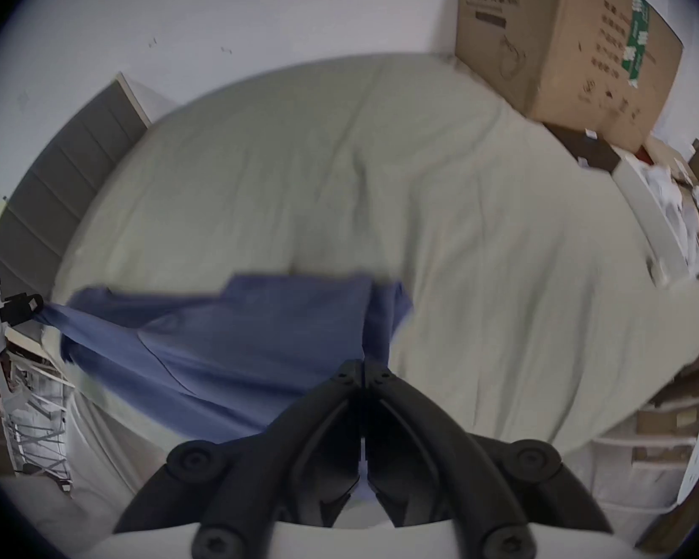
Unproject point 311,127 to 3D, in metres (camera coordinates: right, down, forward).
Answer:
(-0.077, -0.287, 0.394)

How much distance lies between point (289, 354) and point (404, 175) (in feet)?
0.88

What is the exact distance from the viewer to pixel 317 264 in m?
0.26

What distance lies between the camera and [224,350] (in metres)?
0.23

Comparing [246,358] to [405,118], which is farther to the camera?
[405,118]

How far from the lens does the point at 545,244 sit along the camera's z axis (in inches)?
9.21

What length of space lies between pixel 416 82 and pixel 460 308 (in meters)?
0.58

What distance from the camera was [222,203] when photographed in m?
0.34

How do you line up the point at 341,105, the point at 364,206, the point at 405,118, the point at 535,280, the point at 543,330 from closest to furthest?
1. the point at 543,330
2. the point at 535,280
3. the point at 364,206
4. the point at 405,118
5. the point at 341,105

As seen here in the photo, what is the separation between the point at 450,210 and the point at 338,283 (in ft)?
0.54

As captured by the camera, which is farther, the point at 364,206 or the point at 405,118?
the point at 405,118

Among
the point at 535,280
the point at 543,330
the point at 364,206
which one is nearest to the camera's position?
the point at 543,330

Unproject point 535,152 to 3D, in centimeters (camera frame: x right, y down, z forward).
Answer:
(33.8, -22.6, 30.6)

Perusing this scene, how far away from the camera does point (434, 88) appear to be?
1.423 ft

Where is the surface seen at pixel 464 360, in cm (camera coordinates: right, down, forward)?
(10.5, 7.7, 20.0)

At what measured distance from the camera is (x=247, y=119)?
0.47m

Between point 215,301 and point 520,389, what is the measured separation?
0.34 metres

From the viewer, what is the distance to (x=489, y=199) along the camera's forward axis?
272mm

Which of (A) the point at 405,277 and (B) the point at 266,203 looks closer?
(A) the point at 405,277

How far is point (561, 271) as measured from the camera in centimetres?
21.7

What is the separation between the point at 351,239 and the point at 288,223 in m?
0.09

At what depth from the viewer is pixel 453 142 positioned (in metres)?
0.33

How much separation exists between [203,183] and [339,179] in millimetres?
269
